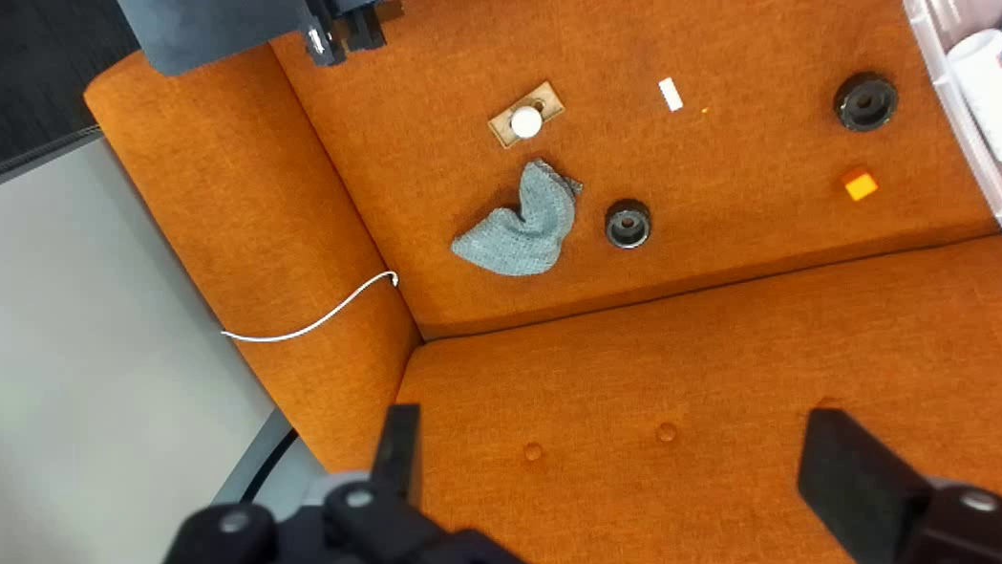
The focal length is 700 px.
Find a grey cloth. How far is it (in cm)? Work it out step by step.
Location: (512, 242)
Edges: (487, 269), (573, 180)
Size in pixels = sqrt((573 - 487)^2 + (269 - 180)^2) = 124 px
Real size: about 16.6 cm
Distance from the camera = focal length * real size / size in pixels = 700 * 16.6 / 124 = 93.7 cm
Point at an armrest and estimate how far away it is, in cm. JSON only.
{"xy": [211, 135], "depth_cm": 86.9}
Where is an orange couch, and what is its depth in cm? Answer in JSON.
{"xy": [614, 383], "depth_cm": 92.4}
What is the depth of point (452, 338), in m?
1.125
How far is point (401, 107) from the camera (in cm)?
93.0
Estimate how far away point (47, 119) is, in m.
1.763
